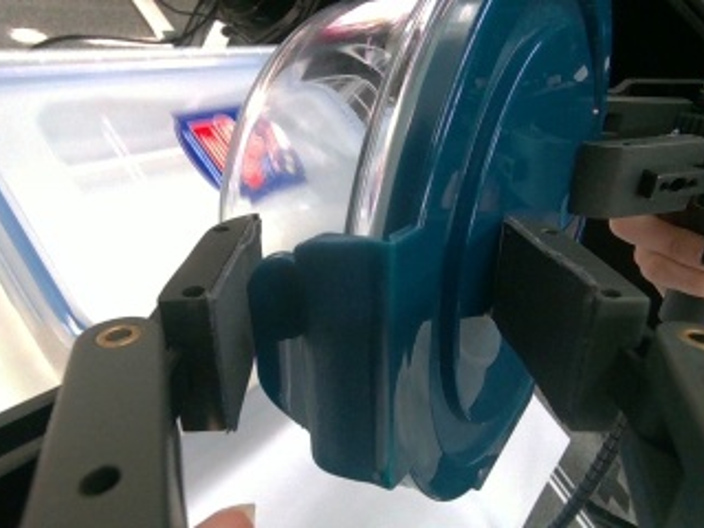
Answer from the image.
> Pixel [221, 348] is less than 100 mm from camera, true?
Yes.
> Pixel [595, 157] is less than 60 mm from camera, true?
No.
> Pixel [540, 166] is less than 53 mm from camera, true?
No.
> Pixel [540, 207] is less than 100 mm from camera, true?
No.
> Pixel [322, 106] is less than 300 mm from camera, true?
Yes.
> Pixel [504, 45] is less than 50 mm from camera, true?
No.
